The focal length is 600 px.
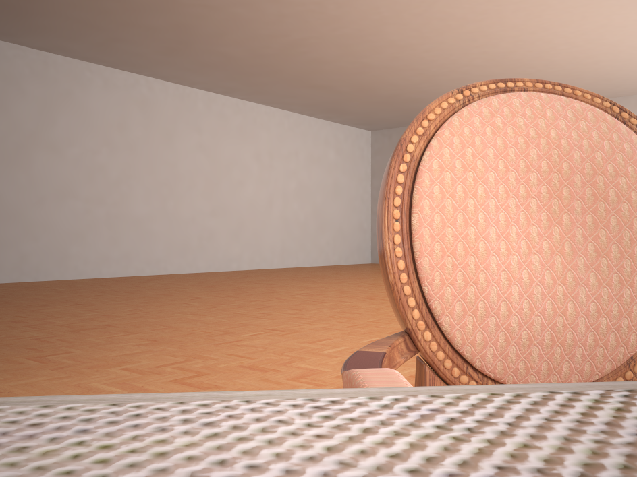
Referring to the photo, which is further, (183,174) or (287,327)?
(183,174)

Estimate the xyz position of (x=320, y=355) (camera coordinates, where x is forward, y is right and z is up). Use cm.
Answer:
(374, 2, -73)

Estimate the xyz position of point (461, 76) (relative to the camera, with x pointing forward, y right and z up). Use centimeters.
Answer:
(1196, 287, 325)

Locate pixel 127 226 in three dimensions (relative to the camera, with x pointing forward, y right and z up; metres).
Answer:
(11.75, -3.72, 0.23)

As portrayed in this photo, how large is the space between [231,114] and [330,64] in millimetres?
3467

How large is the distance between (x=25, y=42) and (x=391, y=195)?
1105 cm

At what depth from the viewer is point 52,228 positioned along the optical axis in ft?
34.8

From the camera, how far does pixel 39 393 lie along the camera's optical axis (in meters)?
2.84

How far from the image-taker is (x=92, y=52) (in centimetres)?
1053

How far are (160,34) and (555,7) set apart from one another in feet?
19.6

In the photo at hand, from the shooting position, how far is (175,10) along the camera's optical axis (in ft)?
28.2

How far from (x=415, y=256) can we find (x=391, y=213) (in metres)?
0.05

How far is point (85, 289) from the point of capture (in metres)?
8.73

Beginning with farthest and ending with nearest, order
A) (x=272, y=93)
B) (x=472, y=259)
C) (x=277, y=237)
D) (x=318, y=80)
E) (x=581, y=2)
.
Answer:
(x=277, y=237)
(x=272, y=93)
(x=318, y=80)
(x=581, y=2)
(x=472, y=259)

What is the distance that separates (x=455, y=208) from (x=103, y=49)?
10.9 metres

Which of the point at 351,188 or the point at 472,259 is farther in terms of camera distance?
the point at 351,188

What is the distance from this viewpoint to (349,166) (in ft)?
56.6

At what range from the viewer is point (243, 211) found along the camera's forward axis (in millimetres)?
14079

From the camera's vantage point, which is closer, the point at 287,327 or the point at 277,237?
the point at 287,327

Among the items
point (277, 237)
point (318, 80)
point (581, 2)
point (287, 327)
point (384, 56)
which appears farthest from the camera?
point (277, 237)

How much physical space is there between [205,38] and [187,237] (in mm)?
4557

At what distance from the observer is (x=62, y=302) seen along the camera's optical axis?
6877 mm

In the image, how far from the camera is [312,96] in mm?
13649
